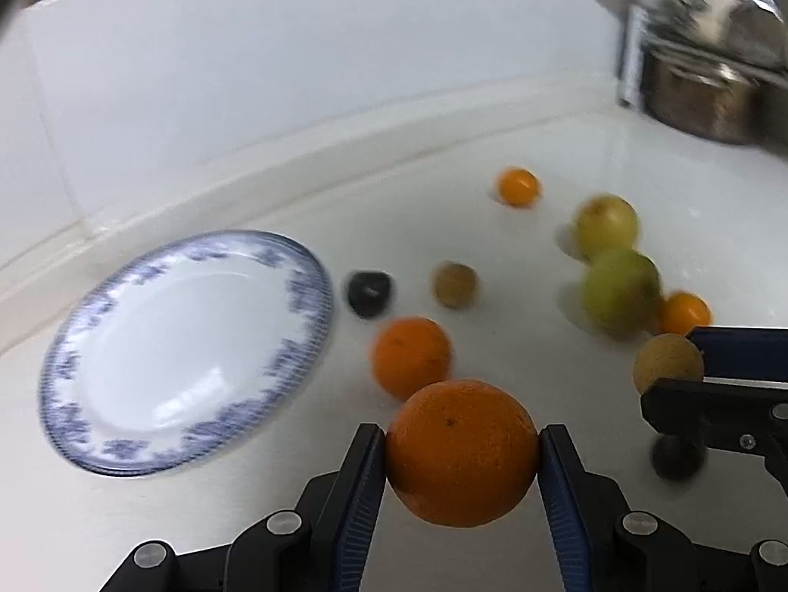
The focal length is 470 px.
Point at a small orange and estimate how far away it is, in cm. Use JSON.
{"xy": [459, 440], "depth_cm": 10.8}
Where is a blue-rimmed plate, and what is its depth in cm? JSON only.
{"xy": [182, 352], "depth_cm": 25.7}
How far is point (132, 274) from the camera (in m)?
0.306
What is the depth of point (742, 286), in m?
0.313
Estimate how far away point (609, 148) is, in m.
0.513
